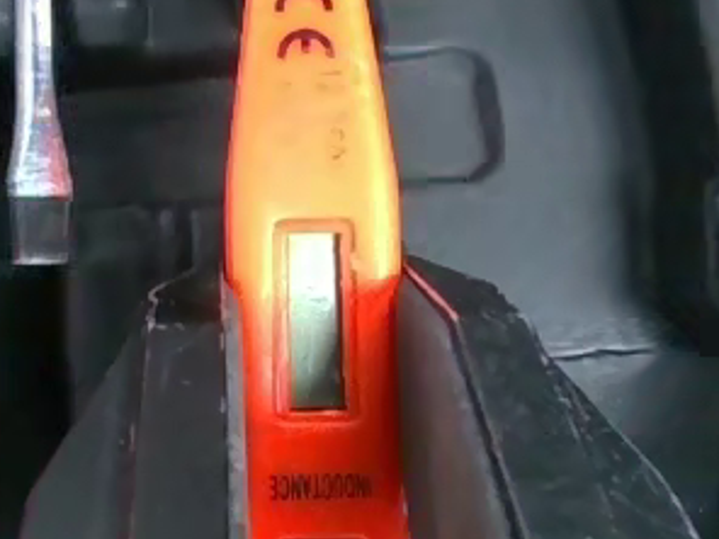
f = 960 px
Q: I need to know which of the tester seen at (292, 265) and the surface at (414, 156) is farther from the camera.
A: the surface at (414, 156)
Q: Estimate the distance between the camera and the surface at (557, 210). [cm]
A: 13.6cm
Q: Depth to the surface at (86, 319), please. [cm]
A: 11.7cm
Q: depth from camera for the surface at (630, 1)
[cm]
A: 13.8cm
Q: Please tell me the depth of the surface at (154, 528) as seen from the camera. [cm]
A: 6.0cm
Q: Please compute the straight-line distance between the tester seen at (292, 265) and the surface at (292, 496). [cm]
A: 2.1cm
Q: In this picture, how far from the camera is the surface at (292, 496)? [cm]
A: 8.8cm
